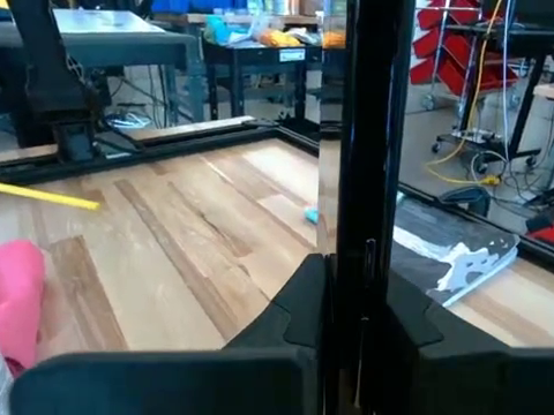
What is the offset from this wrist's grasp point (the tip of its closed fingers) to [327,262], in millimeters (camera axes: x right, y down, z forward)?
(-6, -4, -12)

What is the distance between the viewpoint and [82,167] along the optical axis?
629 millimetres

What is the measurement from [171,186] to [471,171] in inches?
119.67

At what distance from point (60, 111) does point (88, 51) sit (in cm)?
43.1

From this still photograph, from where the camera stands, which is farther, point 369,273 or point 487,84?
point 487,84

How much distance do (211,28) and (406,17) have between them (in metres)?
2.56

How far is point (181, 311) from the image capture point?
14.13 inches

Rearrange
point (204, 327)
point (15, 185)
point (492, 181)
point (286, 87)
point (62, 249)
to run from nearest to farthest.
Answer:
1. point (204, 327)
2. point (62, 249)
3. point (15, 185)
4. point (492, 181)
5. point (286, 87)

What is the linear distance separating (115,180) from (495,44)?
3085 mm

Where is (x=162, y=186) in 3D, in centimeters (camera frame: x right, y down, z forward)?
(-17.6, -3.3, 59.8)

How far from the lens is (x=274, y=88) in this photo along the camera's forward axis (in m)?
3.35

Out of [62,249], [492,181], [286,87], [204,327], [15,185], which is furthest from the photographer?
[286,87]

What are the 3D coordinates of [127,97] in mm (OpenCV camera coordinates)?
(-1370, -1018, 3574)

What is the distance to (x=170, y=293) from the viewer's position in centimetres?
38.2

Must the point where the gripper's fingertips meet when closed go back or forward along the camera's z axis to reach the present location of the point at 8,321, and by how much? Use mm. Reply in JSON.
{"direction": "forward", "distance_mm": 197}

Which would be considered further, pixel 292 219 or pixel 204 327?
pixel 292 219

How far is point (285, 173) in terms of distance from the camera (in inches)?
25.51

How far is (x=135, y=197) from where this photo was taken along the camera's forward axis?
565 mm

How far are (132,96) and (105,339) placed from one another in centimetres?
364.4

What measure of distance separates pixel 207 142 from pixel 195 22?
6.622 feet

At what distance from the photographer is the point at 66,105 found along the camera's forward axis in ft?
1.82

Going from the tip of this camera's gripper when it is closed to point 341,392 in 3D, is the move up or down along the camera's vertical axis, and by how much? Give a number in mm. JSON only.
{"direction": "down", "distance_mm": 21}

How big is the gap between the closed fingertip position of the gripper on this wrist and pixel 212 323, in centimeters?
26.5

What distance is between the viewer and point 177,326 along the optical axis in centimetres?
34.3

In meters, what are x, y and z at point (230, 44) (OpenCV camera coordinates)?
(-0.278, -0.990, 2.298)

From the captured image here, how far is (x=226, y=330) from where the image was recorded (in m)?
0.34

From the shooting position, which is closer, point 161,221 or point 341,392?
point 341,392
